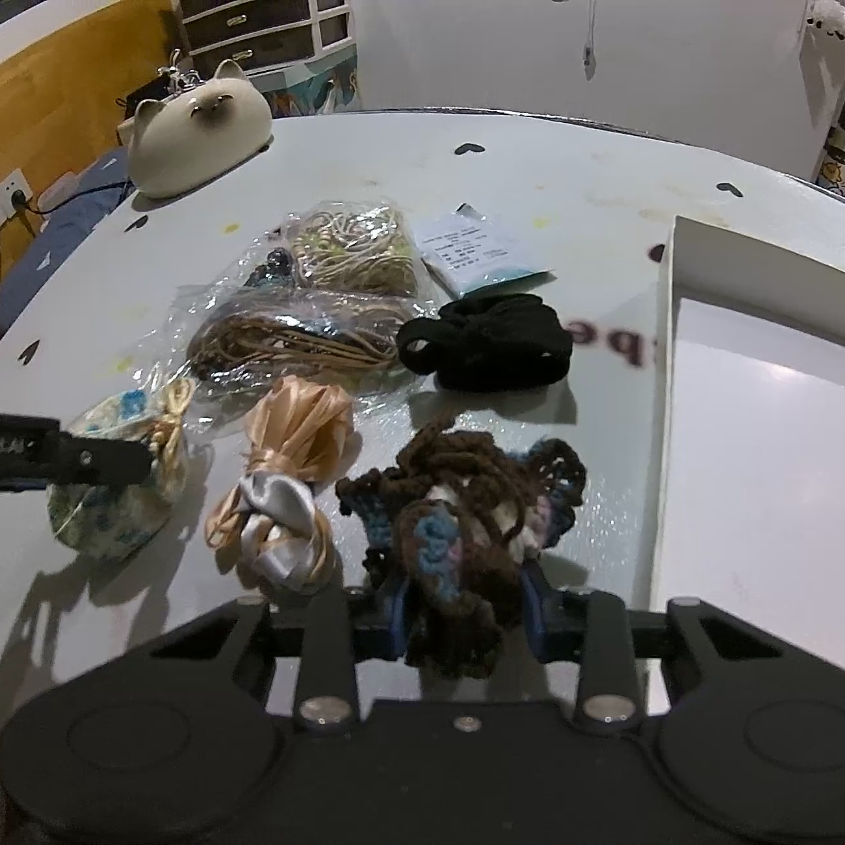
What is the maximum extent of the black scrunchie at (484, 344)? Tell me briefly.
Roughly 3.2 inches.
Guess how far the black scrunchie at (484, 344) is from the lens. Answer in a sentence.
I'd say 8.6 inches.
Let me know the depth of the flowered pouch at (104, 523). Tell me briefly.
6.6 inches from the camera.
